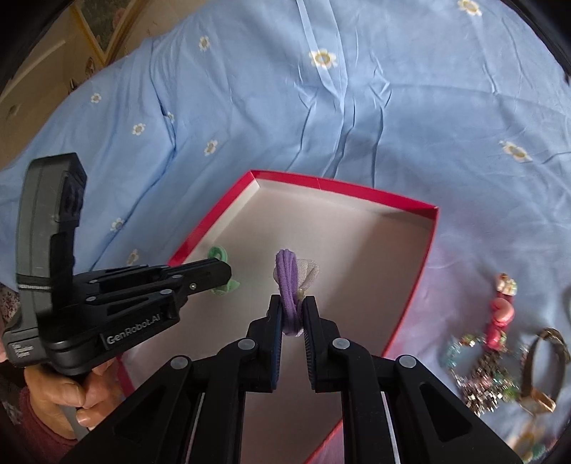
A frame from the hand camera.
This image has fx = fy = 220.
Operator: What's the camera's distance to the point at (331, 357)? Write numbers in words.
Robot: Seven centimetres.
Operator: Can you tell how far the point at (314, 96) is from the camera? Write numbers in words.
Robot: Thirty-two centimetres.
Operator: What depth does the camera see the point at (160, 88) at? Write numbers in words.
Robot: Fifty centimetres.
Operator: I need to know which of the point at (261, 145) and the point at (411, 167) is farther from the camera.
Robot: The point at (261, 145).
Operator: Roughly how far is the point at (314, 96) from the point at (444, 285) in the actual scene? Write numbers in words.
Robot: Thirty-five centimetres.
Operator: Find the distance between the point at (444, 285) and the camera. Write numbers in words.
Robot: Thirteen centimetres.
